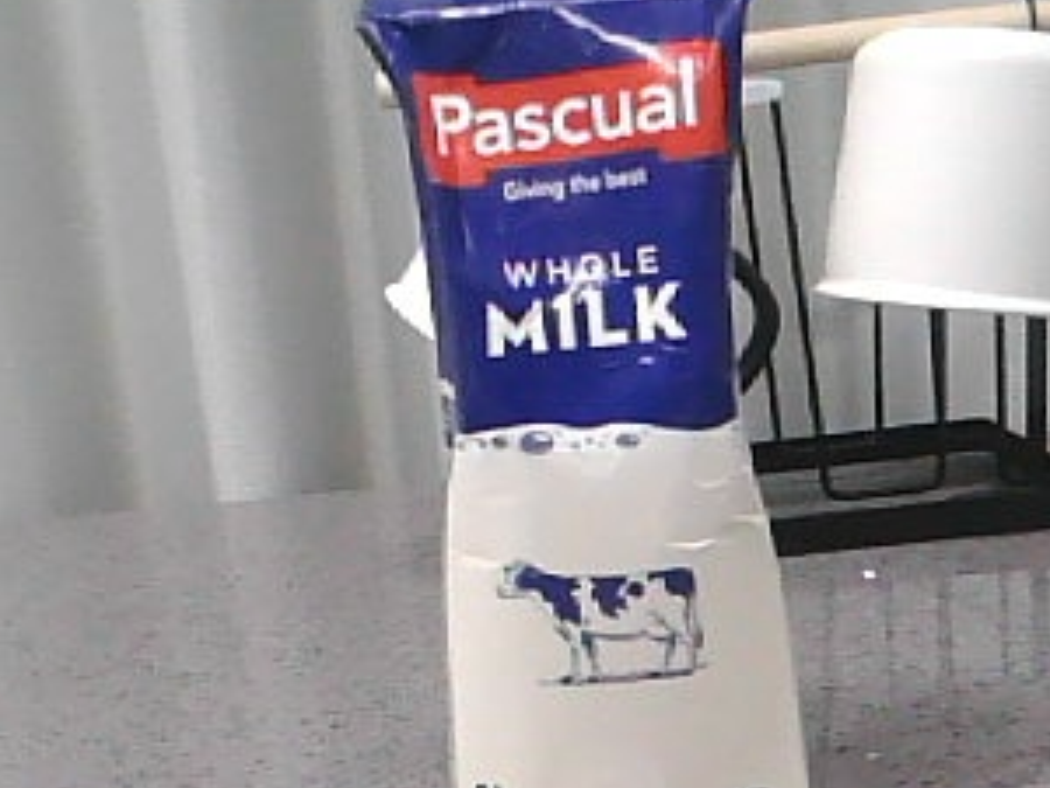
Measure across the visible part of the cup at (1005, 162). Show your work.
Physical size: about 8.6 cm
Endpoints: (990, 310), (1019, 34)
Apparent size = sqrt((1019 - 990)^2 + (310 - 34)^2) = 278 px
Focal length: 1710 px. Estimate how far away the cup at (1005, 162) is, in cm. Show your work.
Depth = focal length * physical size / apparent size = 1710 * 8.6 / 278 = 52.9 cm
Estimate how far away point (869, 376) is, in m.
0.757
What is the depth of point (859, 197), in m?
0.576
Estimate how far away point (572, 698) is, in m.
0.339
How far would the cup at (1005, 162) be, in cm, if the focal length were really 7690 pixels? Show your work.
Depth = focal length * physical size / apparent size = 7690 * 8.6 / 278 = 237.9 cm
